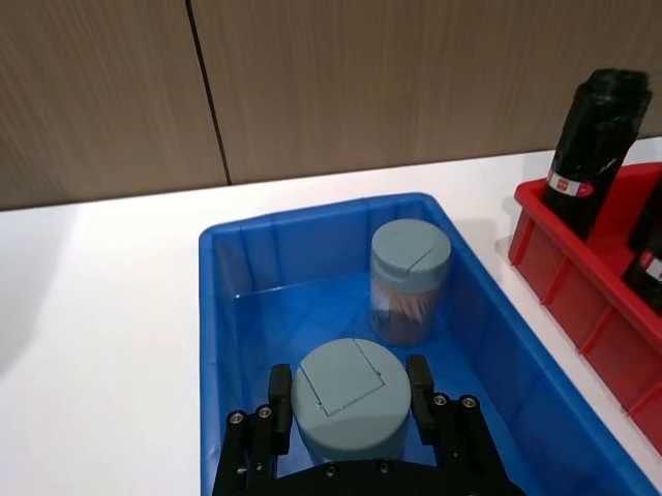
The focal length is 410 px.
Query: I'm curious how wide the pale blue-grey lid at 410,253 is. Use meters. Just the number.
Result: 0.046
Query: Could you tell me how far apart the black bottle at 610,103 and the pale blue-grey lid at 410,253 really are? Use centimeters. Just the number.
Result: 15.1
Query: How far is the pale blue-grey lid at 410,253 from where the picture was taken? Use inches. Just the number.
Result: 9.6
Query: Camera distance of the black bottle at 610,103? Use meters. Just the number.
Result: 0.243
